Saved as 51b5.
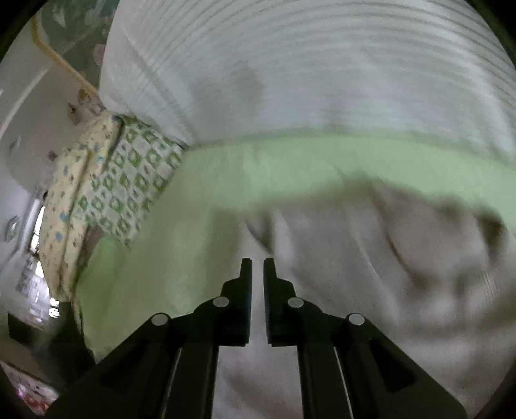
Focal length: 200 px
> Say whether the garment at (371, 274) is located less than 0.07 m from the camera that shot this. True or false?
False.
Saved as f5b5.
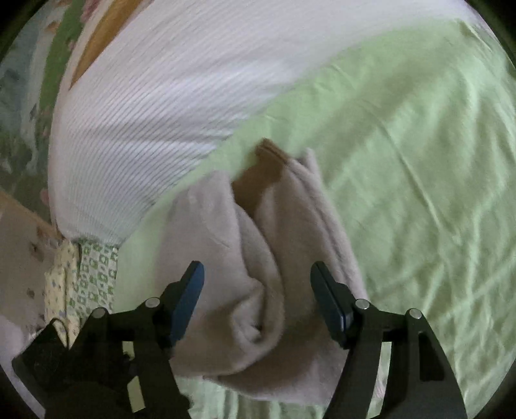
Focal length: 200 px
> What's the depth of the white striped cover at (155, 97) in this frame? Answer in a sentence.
I'd estimate 0.251 m.
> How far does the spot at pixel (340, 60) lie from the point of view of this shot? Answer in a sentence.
The camera is 0.213 m from the spot at pixel (340, 60).
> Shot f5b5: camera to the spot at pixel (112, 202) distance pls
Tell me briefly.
About 0.425 m.
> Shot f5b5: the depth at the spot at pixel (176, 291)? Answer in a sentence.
Its depth is about 0.084 m.
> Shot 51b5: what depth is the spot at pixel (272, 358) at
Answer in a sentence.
The depth is 0.144 m.
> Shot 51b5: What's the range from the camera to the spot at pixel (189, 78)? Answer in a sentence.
That's 0.218 m.
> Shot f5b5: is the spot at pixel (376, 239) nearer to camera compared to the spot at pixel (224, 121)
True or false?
True.
